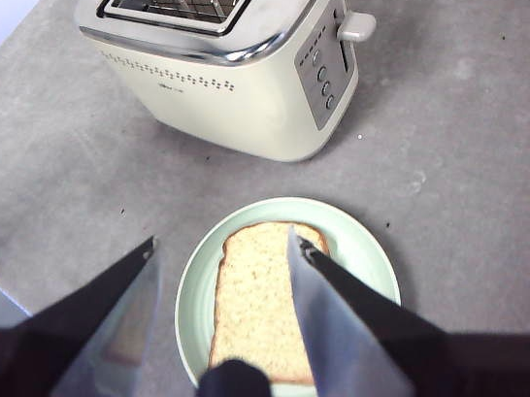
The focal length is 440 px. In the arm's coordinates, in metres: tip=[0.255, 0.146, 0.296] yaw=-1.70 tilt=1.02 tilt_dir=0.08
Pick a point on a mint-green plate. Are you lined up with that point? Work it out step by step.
Mint-green plate: at (356, 250)
Going straight down, the gripper lands at: (338, 390)
Offset right in the image ≈ 0.034 m
Offset up in the image ≈ 0.111 m
Image right, in the arm's axes = (cos(yaw), sin(yaw)) = (cos(-1.70), sin(-1.70)) = (-0.129, -0.992)
Image up, in the arm's axes = (-sin(yaw), cos(yaw)) = (0.992, -0.129)
Move = offset right × image right + offset up × image up = 0.034 × (-0.129, -0.992) + 0.111 × (0.992, -0.129) = (0.106, -0.048) m
Target = tip + move = (0.255, 0.146) + (0.106, -0.048) = (0.361, 0.098) m
Distance to move = √(0.106² + (-0.048)²) = 0.116 m
Lined up (within 0.02 m)? 0.116 ≥ 0.02, so no
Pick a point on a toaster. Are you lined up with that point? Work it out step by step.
Toaster: at (244, 64)
Going straight down, the gripper lands at: (338, 390)
Offset right in the image ≈ -0.022 m
Offset up in the image ≈ 0.198 m
Image right, in the arm's axes = (cos(yaw), sin(yaw)) = (cos(-1.70), sin(-1.70)) = (-0.129, -0.992)
Image up, in the arm's axes = (-sin(yaw), cos(yaw)) = (0.992, -0.129)
Move = offset right × image right + offset up × image up = -0.022 × (-0.129, -0.992) + 0.198 × (0.992, -0.129) = (0.199, -0.004) m
Target = tip + move = (0.255, 0.146) + (0.199, -0.004) = (0.454, 0.142) m
Distance to move = √(0.199² + (-0.004)²) = 0.199 m
Lined up (within 0.02 m)? 0.199 ≥ 0.02, so no
